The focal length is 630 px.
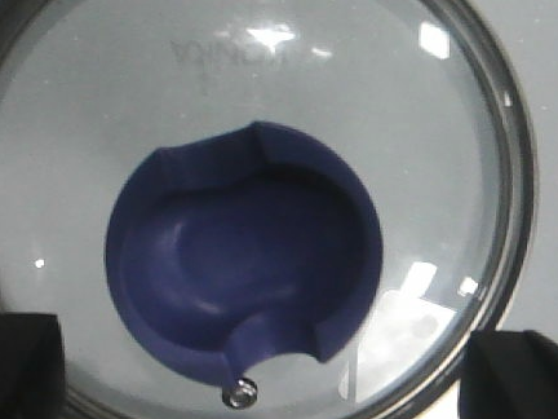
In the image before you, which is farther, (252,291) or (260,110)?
(260,110)

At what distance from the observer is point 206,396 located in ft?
0.678

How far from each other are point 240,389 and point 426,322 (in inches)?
2.53

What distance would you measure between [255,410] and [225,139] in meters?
0.108

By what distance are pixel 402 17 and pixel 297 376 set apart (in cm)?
11.6

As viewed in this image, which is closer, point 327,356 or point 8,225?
point 327,356

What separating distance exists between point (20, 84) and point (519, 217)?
155mm

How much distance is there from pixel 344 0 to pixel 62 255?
11.4 centimetres

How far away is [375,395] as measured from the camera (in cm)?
21.0

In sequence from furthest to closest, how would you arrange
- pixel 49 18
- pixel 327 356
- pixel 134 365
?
pixel 134 365
pixel 49 18
pixel 327 356

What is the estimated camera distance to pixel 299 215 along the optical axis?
143mm

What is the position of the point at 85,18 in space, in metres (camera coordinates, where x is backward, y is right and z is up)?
(-0.183, -0.056, 0.055)

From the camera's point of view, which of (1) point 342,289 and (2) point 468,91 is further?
(2) point 468,91

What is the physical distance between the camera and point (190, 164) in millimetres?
136

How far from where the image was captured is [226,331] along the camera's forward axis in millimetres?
144

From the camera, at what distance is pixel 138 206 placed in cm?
13.6

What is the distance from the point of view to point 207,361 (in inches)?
5.50

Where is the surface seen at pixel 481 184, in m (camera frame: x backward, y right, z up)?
(-0.198, 0.062, 0.008)

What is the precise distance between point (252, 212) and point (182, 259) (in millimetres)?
19

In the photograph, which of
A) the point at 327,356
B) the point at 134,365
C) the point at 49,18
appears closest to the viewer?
the point at 327,356

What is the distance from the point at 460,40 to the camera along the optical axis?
0.189 m

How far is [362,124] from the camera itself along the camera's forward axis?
0.192 metres

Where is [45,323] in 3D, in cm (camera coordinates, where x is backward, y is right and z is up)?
(-9.9, -3.7, -1.8)
